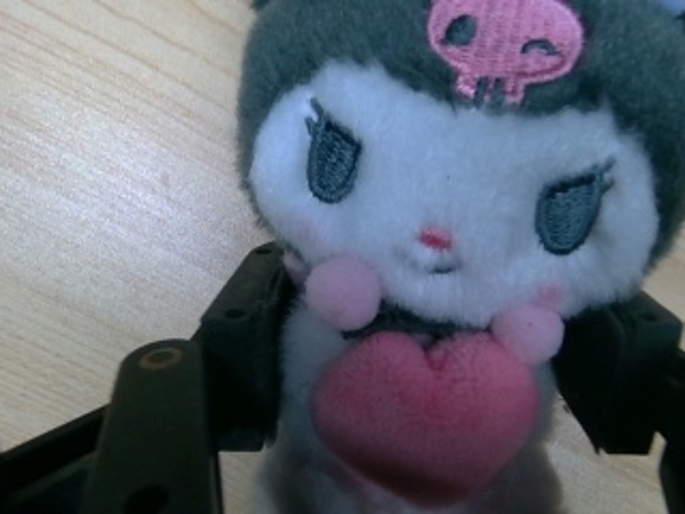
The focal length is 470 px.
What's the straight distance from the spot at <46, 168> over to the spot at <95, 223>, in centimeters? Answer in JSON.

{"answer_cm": 1.6}

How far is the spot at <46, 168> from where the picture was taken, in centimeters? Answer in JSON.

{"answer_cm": 11.0}

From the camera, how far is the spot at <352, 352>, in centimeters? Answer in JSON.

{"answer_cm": 6.2}

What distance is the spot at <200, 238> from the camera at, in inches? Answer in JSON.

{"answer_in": 4.3}

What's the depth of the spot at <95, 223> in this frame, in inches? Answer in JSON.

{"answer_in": 4.4}

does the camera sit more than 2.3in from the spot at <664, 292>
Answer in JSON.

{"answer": true}

